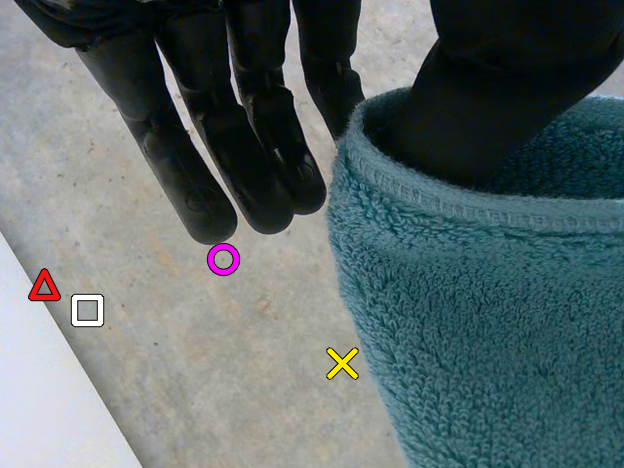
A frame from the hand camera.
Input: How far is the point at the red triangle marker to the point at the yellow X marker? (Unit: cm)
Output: 56.5 cm
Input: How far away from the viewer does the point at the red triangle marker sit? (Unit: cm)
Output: 69.9 cm
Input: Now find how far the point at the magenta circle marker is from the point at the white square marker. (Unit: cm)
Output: 26.3 cm
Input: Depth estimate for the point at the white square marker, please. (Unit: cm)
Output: 69.1 cm
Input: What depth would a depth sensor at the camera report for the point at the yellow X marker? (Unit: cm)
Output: 67.5 cm
